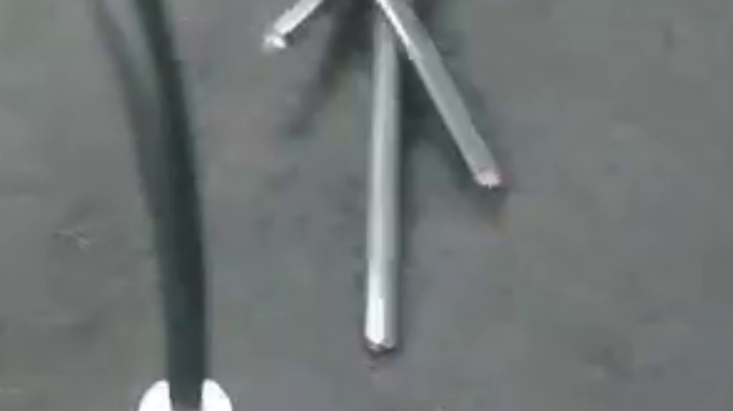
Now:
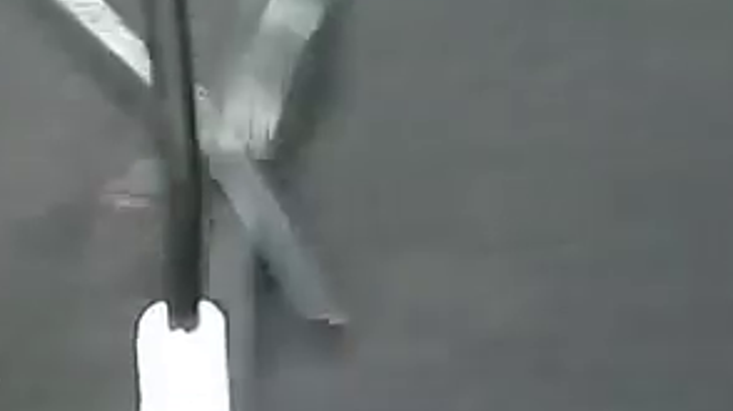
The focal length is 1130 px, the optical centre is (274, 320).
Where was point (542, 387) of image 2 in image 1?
[700, 252]
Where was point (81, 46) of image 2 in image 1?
out of view
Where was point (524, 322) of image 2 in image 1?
[685, 182]
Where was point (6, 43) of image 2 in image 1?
out of view
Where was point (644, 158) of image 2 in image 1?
out of view
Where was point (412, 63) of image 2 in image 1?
out of view
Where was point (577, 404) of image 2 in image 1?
out of view
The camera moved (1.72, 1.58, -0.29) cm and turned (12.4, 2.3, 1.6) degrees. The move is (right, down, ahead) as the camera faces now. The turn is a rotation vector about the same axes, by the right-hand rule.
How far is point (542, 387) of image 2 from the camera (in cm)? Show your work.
In image 1: (700, 252)
Lens distortion: small
Corrected for the turn = (700, 252) rotated by (-12.4, -2.3, -1.6) degrees = (654, 486)
Shift in x = 654 - 542 = 112 px
Pixels from centre = 654 - 274 = 380 px
Depth = (focal length * move right - pixels from centre * move ahead) / shift = (1130 * 1.72 - 380 * (-0.29)) / 112 = (1943.6 - (-110.2)) / 112 = 2053.8 / 112 = 18.3 cm
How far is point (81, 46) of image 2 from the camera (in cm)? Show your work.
In image 1: out of view, so can't triangulate
Depth ≈ 24.2 cm
